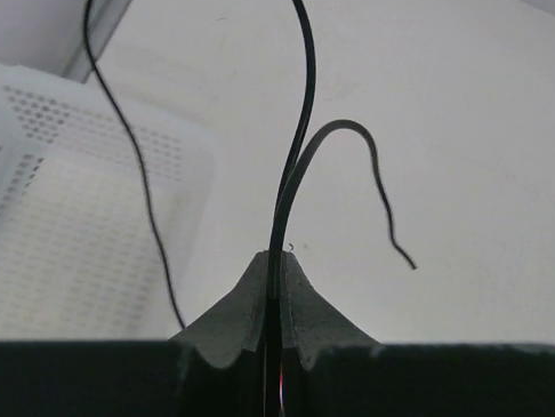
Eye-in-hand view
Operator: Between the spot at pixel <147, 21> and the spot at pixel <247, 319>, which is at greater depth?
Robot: It would be the spot at pixel <147, 21>.
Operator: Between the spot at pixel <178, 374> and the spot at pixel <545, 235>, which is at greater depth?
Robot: It would be the spot at pixel <545, 235>.
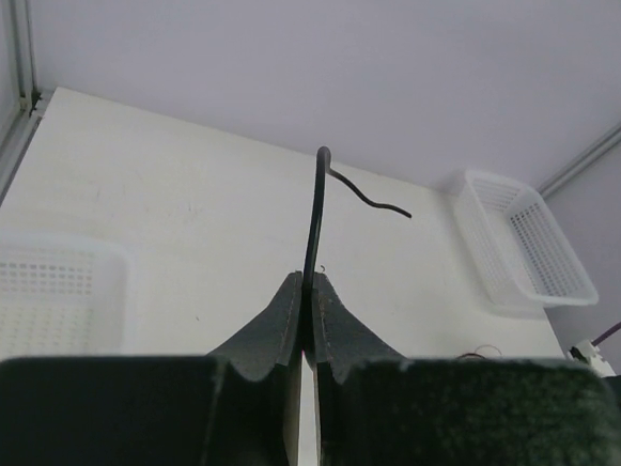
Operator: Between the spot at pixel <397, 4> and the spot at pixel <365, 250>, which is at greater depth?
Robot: It would be the spot at pixel <365, 250>.
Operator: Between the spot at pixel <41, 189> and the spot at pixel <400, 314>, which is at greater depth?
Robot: It would be the spot at pixel <400, 314>.
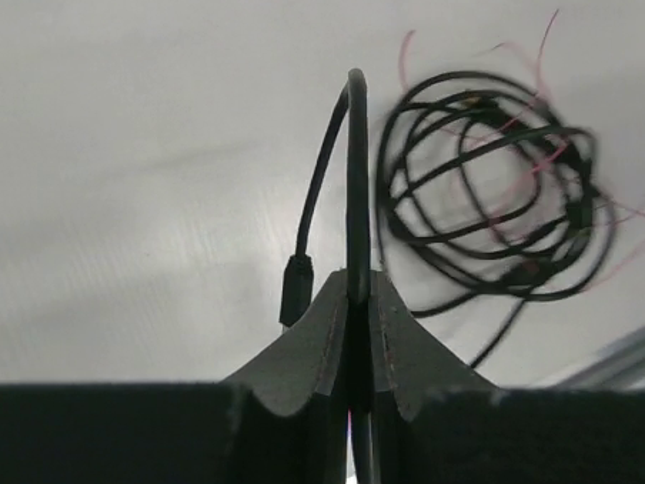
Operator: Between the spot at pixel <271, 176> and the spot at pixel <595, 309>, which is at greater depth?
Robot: It would be the spot at pixel <595, 309>.
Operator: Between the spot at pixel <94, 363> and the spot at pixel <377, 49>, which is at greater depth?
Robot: It would be the spot at pixel <377, 49>.
